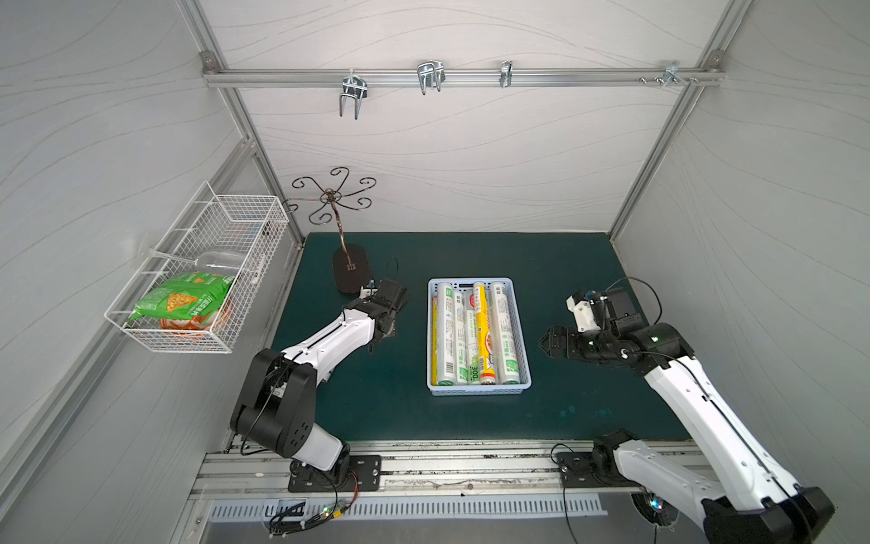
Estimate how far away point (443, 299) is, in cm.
95.9
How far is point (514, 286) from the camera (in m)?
0.991
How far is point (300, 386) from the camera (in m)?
0.439
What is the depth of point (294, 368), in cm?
45.4
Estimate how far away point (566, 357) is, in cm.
65.7
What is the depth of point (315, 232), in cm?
122.5
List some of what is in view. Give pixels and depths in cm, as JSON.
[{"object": "yellow wrap roll right of group", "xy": [434, 298], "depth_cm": 101.9}, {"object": "white green grape wrap roll", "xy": [461, 300], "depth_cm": 100.8}]
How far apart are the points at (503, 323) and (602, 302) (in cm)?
35.2
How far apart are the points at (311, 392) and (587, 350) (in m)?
0.495
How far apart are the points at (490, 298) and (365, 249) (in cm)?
48.4
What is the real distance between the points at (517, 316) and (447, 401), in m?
0.297
